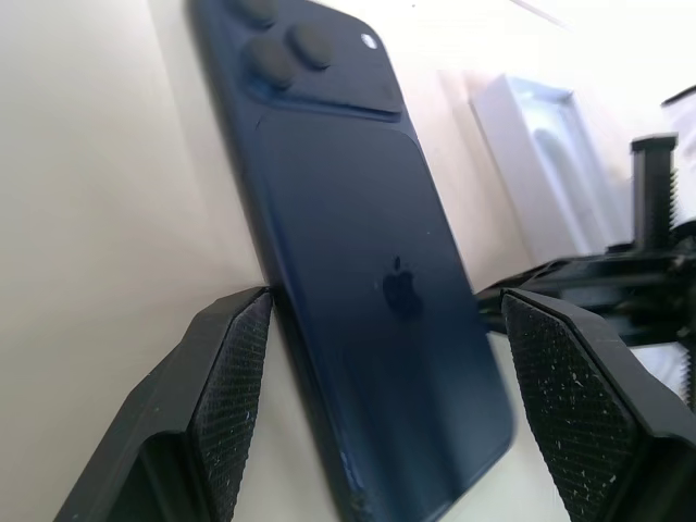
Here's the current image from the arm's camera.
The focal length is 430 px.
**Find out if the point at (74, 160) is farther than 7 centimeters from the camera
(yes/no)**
Yes.

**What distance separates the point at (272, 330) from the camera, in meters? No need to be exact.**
Approximately 0.10 meters.

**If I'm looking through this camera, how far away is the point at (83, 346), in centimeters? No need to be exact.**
Approximately 8 centimeters.

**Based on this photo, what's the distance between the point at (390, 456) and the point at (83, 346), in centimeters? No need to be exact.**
Approximately 7 centimeters.

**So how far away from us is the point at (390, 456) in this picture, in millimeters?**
Approximately 102 millimeters.

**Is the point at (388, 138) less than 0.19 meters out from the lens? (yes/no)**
Yes.

